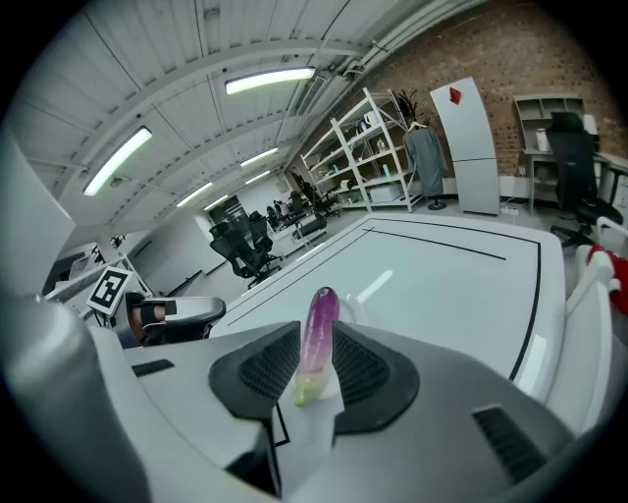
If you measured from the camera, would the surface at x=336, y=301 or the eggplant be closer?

the eggplant

